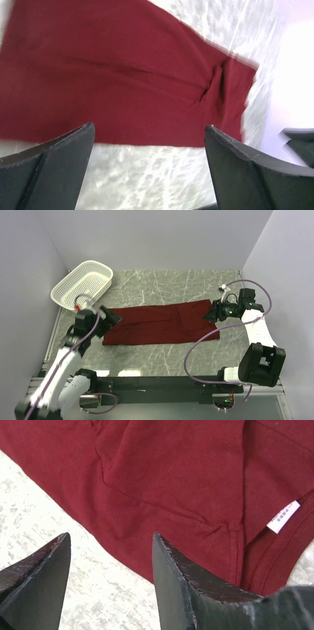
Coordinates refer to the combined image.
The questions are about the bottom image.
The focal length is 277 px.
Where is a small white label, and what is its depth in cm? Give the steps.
Pixel: (282, 516)
Edges: (271, 530), (298, 503)
Size in the image = √((298 − 271)² + (530 − 503)²) = 38 px
True size ≈ 3.1 cm
Distance = focal length × true size / size in the image = 277 × 3.1 / 38 = 22.6 cm
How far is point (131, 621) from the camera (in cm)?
30.3
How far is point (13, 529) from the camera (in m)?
0.39
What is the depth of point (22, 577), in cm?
8.7
